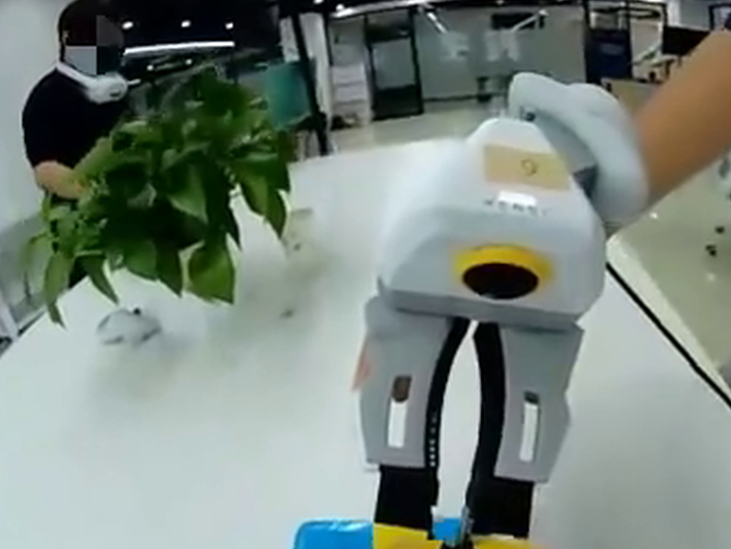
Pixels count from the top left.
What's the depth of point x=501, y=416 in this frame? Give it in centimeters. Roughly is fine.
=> Approx. 16 centimeters
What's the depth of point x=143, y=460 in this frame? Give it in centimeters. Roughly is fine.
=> Approx. 40 centimeters
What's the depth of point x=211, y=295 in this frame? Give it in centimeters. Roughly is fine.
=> Approx. 53 centimeters
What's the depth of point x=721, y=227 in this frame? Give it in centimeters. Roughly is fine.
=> Approx. 232 centimeters
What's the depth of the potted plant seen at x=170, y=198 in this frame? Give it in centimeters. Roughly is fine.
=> Approx. 45 centimeters
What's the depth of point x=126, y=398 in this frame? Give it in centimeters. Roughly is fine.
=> Approx. 51 centimeters
